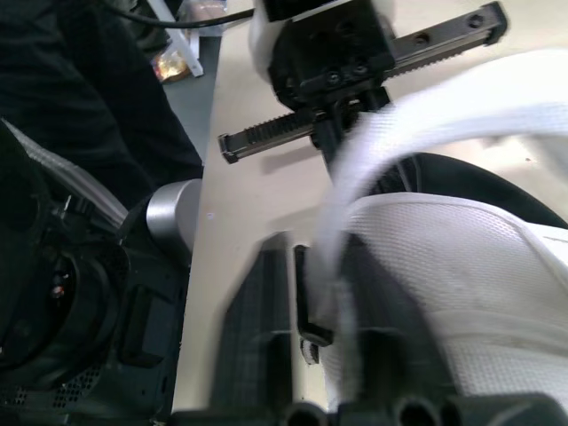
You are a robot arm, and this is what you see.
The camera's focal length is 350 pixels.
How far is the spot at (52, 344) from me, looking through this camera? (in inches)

The depth is 8.3 in.

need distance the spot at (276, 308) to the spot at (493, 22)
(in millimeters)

About 138 mm apart.

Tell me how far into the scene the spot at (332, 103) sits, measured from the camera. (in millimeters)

It's 132 mm away.

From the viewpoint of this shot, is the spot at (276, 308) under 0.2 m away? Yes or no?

yes

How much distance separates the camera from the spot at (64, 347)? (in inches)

Depth: 8.6 in.

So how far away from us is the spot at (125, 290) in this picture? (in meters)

It's 0.263 m away.

